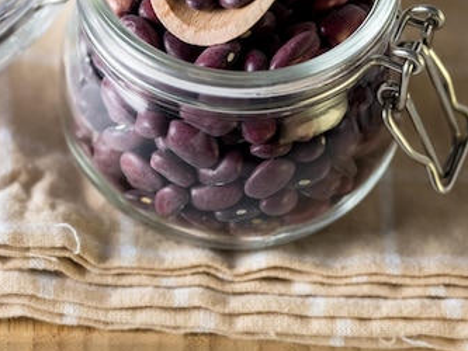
How far away from the viewer does the jar filled with red bean near (257, 86) sit?
Answer: ~513 mm
depth from camera for the surface at (269, 100)
Answer: ~516 mm
Find the distance between the metal clasp on jar near (404, 103) and the camera.
Answer: ~537 mm
How far into the scene is the surface at (346, 84), counting from the camera?
Answer: ~529 mm
Work out how far the surface at (108, 106) is from the camera's viewpoint.
Answer: ~541 mm
